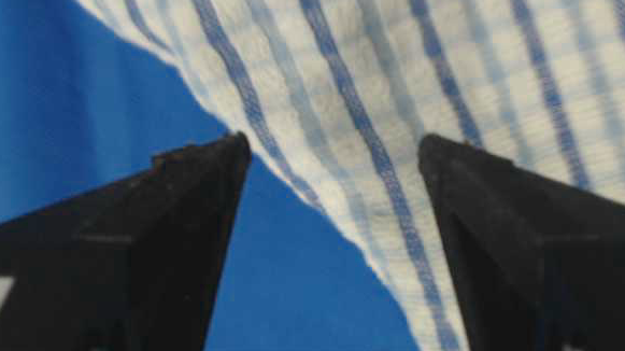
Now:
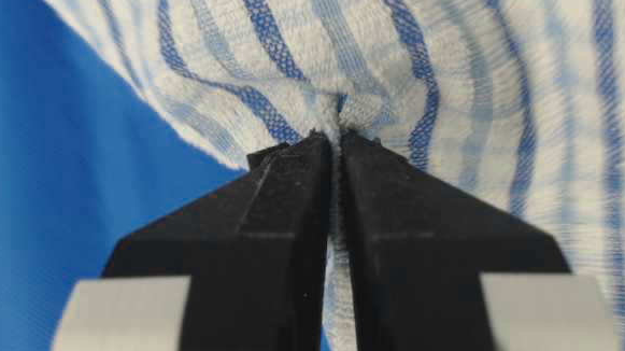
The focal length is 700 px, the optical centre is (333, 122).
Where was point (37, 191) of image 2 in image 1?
[35, 113]
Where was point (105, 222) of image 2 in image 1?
[100, 141]
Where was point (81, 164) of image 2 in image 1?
[76, 86]
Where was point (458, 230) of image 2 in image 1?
on the gripper
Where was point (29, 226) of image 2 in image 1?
[28, 146]
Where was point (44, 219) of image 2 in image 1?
[42, 139]
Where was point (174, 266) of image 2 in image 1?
on the gripper
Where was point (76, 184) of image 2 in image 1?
[72, 106]
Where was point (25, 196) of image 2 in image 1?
[23, 118]
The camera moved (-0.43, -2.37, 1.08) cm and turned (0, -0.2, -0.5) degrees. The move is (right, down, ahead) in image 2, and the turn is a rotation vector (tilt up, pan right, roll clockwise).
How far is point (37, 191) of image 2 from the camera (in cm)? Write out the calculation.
Same point in image 1: (35, 113)
Lens distortion: small
With the camera's turn undone = (35, 113) rotated by (0, 0.2, 0.5) degrees = (38, 110)
Disparity in y = 110 - 191 = -81 px
Pixels from centre = 110 - 122 = -12 px
Depth = (focal length * move down - pixels from centre * move ahead) / disparity = (700 * (-2.37) - (-12) * 1.08) / (-81) = (-1659 - (-12.96)) / (-81) = -1646.04 / (-81) = 20.3 cm
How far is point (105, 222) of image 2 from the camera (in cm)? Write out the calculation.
Same point in image 1: (100, 141)
Lens distortion: small
With the camera's turn undone = (100, 141) rotated by (0, 0.2, 0.5) degrees = (103, 139)
Disparity in y = 139 - 222 = -83 px
Pixels from centre = 139 - 122 = 17 px
Depth = (focal length * move down - pixels from centre * move ahead) / disparity = (700 * (-2.37) - 17 * 1.08) / (-83) = (-1659 - 18.36) / (-83) = -1677.36 / (-83) = 20.2 cm
